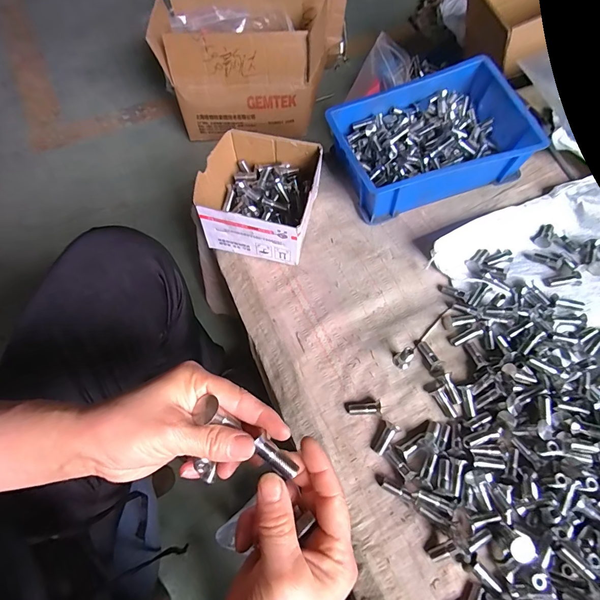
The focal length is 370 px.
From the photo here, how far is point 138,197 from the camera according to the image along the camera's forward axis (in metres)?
1.014

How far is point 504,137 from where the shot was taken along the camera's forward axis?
0.535 m

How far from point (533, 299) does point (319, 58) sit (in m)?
0.859

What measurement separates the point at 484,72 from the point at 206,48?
2.150 ft

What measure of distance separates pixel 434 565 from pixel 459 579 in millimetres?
25

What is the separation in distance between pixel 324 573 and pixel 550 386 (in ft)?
1.075

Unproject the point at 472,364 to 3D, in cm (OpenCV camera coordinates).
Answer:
(20.4, 7.6, 43.0)

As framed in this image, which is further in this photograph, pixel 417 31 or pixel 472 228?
pixel 417 31

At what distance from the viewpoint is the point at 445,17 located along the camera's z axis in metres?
1.306

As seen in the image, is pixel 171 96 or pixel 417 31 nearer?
pixel 171 96

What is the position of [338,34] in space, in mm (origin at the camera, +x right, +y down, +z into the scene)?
(117, -806, 1109)

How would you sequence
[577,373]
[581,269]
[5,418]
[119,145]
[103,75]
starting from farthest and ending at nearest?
[103,75] → [119,145] → [581,269] → [577,373] → [5,418]

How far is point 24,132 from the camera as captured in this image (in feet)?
3.687

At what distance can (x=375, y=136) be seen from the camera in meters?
0.543

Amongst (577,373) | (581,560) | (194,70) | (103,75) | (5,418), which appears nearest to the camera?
(5,418)

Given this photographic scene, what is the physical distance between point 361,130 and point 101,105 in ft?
3.528

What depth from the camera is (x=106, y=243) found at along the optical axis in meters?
0.378

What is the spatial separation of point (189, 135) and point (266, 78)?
276 mm

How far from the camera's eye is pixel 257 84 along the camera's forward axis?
94.7 cm

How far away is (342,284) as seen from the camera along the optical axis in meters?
0.482

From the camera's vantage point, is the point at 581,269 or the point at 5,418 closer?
the point at 5,418

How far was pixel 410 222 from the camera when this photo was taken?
529 millimetres

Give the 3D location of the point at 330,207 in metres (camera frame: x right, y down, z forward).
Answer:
(0.046, -0.140, 0.550)
